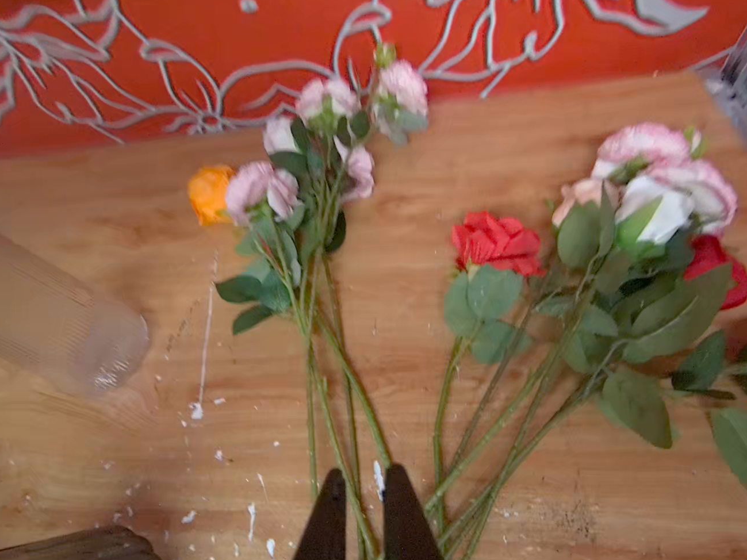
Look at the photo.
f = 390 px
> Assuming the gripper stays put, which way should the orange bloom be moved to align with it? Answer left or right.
Right
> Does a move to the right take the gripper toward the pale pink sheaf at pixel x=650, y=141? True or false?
True
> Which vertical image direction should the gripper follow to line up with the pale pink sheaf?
Up
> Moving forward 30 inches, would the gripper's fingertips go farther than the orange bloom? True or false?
True
